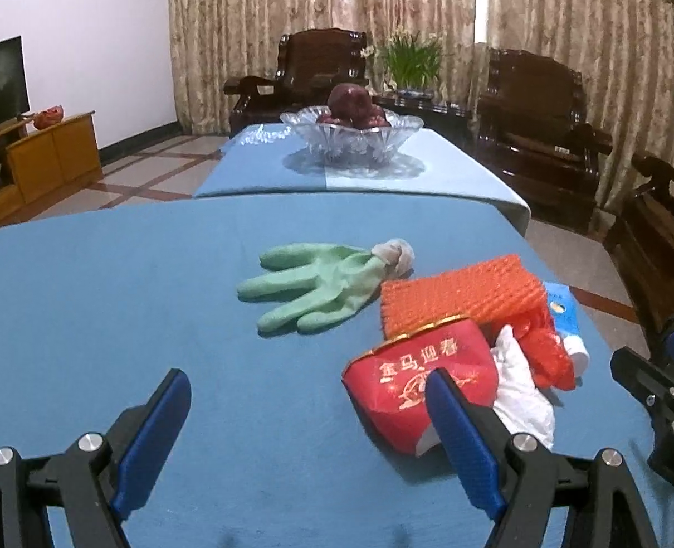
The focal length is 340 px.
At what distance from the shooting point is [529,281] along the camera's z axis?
0.238 metres

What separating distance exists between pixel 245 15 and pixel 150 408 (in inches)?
135.86

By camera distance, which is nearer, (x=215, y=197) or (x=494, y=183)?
(x=215, y=197)

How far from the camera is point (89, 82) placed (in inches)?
82.62

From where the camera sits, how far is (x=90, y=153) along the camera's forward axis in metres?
2.081

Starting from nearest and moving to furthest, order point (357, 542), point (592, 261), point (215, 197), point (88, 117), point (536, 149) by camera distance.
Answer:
point (357, 542) < point (215, 197) < point (592, 261) < point (536, 149) < point (88, 117)

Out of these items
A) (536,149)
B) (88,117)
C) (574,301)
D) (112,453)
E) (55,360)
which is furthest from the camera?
(88,117)

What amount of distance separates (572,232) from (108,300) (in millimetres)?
2090

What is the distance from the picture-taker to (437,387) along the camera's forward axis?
0.346 ft

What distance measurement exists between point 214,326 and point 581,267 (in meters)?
1.645

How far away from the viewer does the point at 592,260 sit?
4.537 ft

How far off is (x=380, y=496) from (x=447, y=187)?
1.652 feet

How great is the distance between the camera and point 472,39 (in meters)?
1.927

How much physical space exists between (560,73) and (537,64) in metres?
0.178

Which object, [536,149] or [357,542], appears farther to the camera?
[536,149]

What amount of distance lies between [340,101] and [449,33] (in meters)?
2.182

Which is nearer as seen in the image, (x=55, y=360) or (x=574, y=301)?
(x=55, y=360)

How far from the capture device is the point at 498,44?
1.878 m

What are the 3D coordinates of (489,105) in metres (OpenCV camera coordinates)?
(0.877, -0.945, 1.626)

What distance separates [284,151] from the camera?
2.308 feet

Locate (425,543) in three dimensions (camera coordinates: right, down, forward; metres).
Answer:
(0.051, 0.141, 0.135)

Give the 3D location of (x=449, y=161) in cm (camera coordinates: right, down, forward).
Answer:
(25.0, -24.6, 69.5)

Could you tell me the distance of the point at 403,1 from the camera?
6.329 feet
